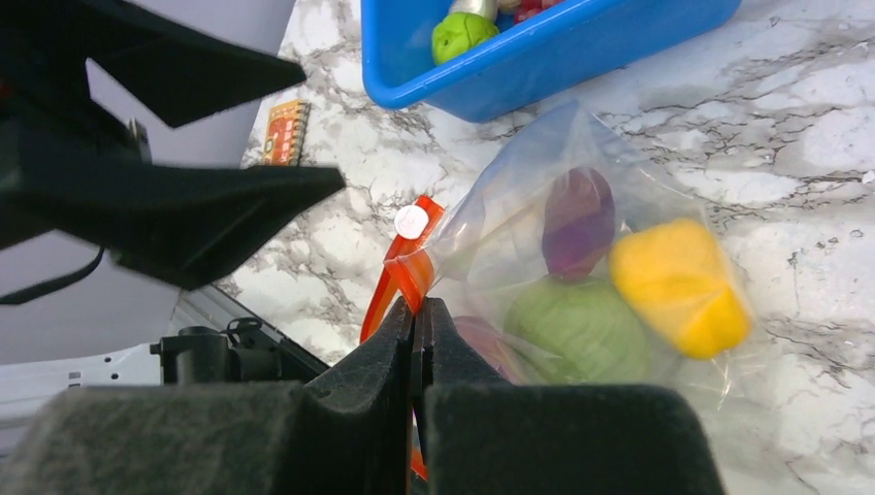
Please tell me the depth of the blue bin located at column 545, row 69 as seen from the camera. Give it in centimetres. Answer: around 36.1 cm
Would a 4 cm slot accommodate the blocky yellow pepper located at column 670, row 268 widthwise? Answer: no
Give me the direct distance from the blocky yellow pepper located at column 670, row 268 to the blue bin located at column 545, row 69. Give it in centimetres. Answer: around 18.8 cm
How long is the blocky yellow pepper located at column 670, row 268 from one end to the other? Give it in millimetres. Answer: around 89 mm
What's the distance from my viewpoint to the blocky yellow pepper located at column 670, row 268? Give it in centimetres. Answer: around 27.9 cm
